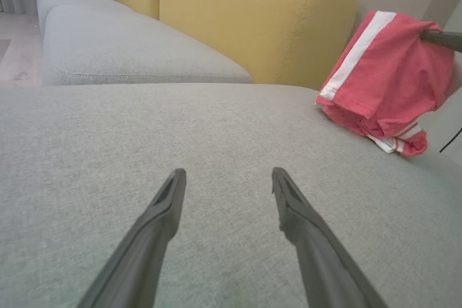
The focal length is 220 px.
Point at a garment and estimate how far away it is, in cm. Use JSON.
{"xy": [387, 77], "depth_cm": 29.7}
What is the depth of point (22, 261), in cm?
10.5
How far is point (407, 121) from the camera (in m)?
0.303
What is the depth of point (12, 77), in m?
1.058
